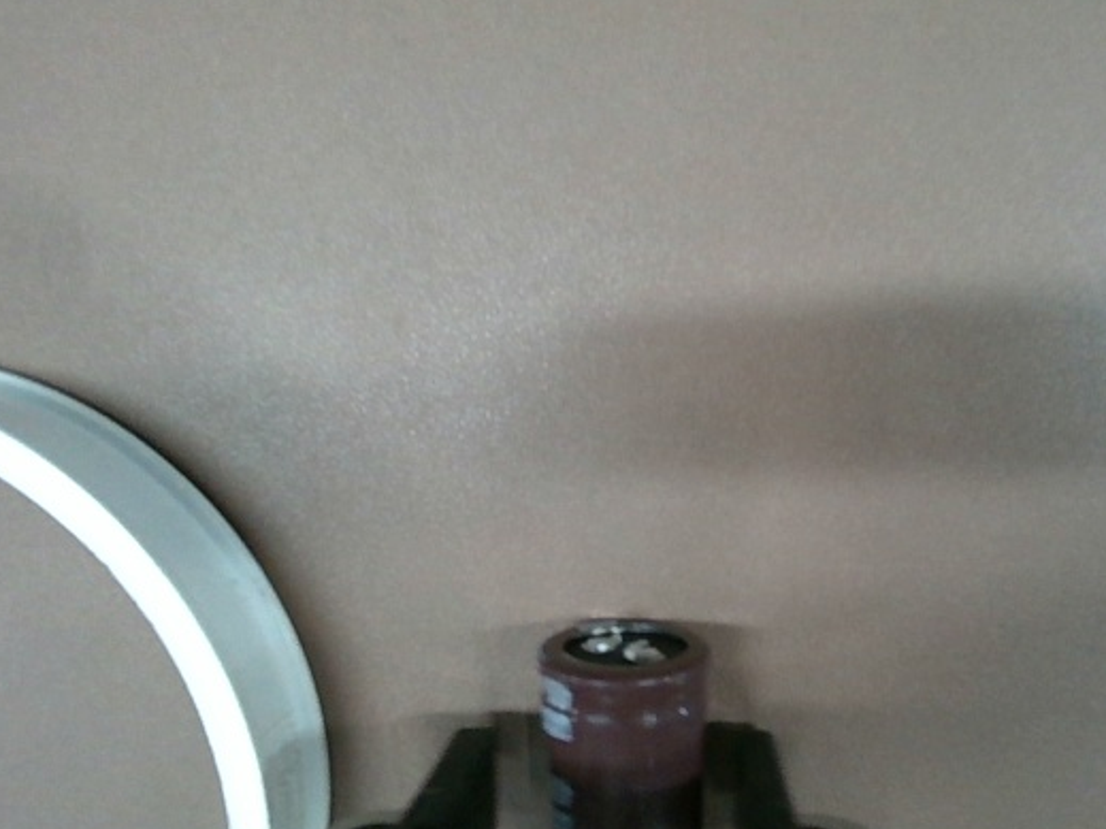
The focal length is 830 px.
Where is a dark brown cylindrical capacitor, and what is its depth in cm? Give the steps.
Position in the image: (625, 683)
Edges: (552, 806), (700, 806)
Span in pixels = 700 - 552 = 148 px
Actual span ≈ 2.4 cm
Depth = focal length * actual span / span in pixels = 830 * 2.4 / 148 = 13.5 cm
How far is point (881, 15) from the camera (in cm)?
13.5
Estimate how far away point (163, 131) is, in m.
0.149
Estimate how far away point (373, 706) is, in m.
0.162
